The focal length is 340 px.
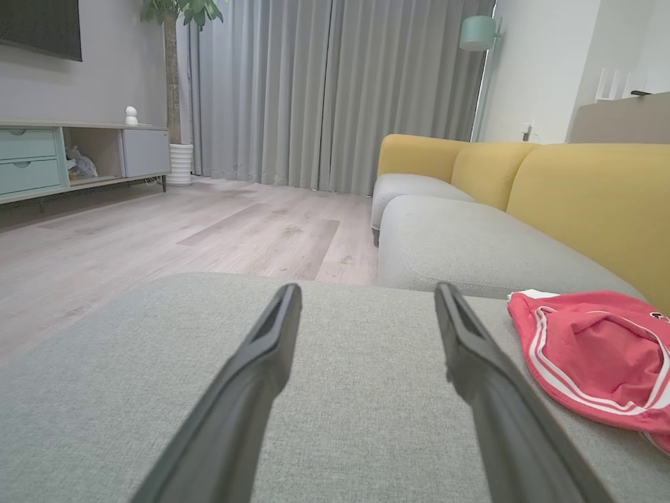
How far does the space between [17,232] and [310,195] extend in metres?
2.175

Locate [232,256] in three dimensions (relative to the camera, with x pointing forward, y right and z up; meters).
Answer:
(1.652, -0.475, -0.023)

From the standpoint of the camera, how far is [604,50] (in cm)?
156.1

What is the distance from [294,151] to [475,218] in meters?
2.921

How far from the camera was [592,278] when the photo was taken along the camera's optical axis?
27.41 inches

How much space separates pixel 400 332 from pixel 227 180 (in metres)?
3.743

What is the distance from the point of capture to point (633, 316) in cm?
33.3

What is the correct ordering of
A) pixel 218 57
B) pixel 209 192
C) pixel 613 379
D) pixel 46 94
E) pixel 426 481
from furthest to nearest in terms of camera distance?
1. pixel 218 57
2. pixel 209 192
3. pixel 46 94
4. pixel 613 379
5. pixel 426 481

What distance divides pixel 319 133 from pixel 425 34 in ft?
4.615

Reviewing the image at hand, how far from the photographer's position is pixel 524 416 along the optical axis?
0.059m

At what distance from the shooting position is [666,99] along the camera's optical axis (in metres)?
1.091

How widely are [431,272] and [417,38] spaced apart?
3451 millimetres

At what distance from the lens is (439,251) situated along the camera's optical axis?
77.8cm

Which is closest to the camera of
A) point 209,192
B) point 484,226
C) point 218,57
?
point 484,226

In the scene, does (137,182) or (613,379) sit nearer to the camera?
(613,379)

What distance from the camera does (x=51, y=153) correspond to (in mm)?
1849

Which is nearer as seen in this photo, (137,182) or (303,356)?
(303,356)

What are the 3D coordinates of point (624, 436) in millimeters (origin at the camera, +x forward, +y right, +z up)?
(238, 230, -147)

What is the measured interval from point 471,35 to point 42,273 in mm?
3306

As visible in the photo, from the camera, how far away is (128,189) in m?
2.821

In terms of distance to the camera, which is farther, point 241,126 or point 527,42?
point 241,126

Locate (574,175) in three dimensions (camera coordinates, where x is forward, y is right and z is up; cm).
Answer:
(110.0, 82.1, 26.2)

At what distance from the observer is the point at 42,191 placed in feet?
5.992
